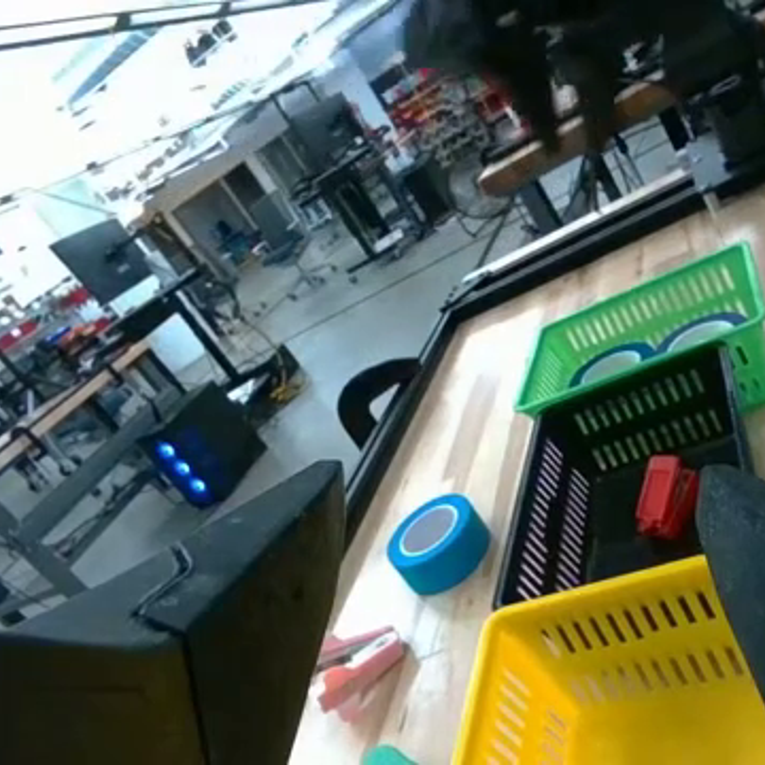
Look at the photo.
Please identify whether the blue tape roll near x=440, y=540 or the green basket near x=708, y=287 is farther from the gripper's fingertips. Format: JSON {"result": "green basket"}
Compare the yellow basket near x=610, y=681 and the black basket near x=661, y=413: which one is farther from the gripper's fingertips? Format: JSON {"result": "black basket"}
